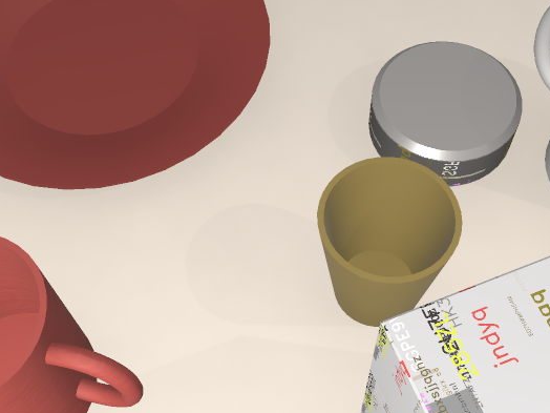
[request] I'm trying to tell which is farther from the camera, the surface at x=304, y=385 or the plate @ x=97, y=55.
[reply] The plate @ x=97, y=55.
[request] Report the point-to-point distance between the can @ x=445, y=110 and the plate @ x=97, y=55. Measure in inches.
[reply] ~8.9 in.
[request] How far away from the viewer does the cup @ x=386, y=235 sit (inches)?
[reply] ~16.8 in.
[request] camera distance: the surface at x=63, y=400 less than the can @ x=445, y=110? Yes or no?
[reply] Yes.
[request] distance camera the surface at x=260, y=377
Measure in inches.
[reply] ~16.2 in.
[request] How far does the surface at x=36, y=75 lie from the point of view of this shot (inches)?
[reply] ~20.1 in.
